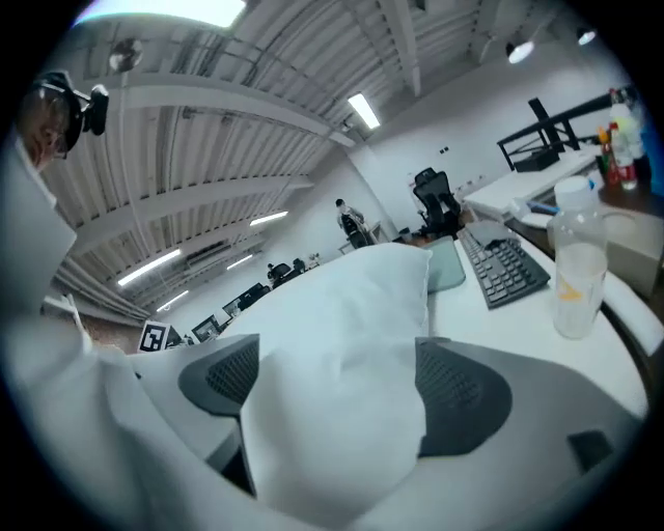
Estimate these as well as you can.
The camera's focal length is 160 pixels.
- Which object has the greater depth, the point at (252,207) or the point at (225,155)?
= point at (252,207)
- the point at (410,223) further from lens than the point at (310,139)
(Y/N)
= Y.
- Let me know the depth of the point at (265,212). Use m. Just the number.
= 4.83
